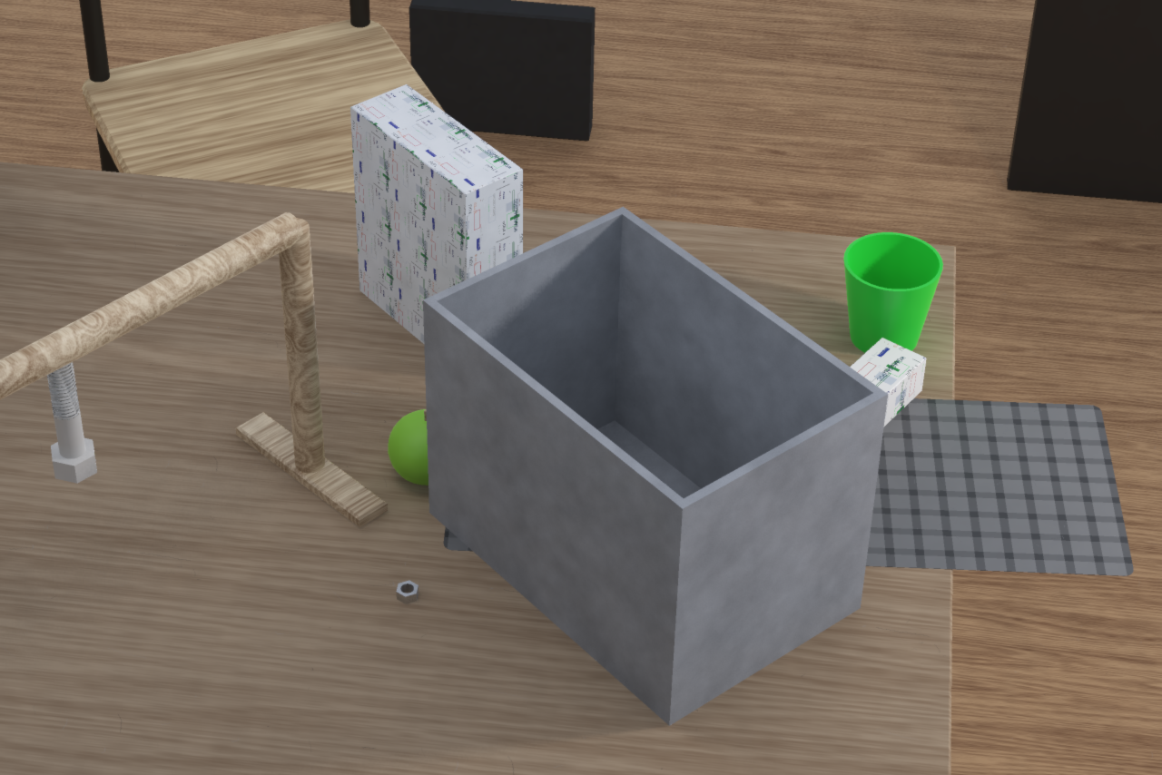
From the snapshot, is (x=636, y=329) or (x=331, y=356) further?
(x=331, y=356)

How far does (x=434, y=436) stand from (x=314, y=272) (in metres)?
0.368

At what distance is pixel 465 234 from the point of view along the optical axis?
6.550 feet

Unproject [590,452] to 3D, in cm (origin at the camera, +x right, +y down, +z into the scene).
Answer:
(0.7, 4.7, 171.8)

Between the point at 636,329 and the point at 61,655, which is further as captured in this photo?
the point at 636,329

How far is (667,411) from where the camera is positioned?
6.504ft

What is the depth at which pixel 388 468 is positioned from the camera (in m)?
2.007

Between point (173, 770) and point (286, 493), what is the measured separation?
0.308m

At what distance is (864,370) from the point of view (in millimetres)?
2057

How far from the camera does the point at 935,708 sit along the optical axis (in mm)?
1808

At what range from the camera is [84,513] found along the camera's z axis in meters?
1.958

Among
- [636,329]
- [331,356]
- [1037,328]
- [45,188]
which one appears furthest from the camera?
[1037,328]

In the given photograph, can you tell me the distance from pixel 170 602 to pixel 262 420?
0.702 feet

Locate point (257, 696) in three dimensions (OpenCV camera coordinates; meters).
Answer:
(-0.244, 0.233, 1.805)

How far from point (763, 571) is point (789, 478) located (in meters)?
0.084

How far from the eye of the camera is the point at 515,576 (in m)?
1.890

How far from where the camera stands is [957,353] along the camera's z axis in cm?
359.4
